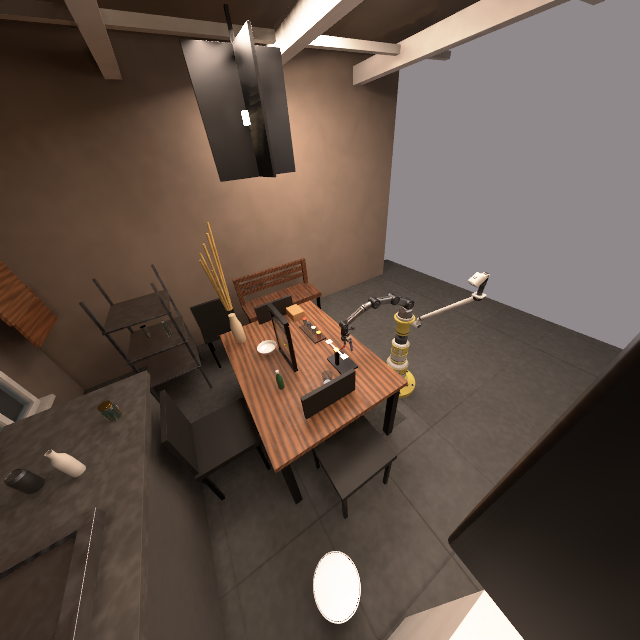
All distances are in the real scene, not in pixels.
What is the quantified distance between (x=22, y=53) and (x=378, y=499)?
4073mm

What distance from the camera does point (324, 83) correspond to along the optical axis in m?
2.63

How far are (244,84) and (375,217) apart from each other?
2.77m

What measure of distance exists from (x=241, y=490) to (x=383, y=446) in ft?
3.92

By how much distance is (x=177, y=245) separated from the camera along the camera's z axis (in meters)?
2.62

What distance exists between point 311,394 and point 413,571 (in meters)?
1.24

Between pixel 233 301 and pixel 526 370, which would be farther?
pixel 233 301

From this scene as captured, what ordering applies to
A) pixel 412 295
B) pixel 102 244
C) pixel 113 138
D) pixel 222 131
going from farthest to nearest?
1. pixel 412 295
2. pixel 102 244
3. pixel 113 138
4. pixel 222 131

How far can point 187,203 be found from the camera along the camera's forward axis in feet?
8.18

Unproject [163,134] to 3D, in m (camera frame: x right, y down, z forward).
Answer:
(-1.467, -1.739, 2.158)

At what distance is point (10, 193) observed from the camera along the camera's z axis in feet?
6.12

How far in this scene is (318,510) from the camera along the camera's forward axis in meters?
1.68

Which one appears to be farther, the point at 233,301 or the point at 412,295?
the point at 412,295

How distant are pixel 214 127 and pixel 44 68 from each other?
53.23 inches

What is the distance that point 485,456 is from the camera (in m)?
1.87

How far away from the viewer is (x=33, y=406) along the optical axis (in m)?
1.99

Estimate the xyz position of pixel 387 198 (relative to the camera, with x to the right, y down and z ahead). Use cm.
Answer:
(113.0, -203.4, 385.4)

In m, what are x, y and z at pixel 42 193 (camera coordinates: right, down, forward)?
(-2.350, -1.071, 1.950)

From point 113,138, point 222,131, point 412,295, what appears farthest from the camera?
point 412,295

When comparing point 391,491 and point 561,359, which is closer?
point 391,491

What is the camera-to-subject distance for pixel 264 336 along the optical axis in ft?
7.26

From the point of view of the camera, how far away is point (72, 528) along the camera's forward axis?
0.86 metres

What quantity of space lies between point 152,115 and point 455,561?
13.502 feet
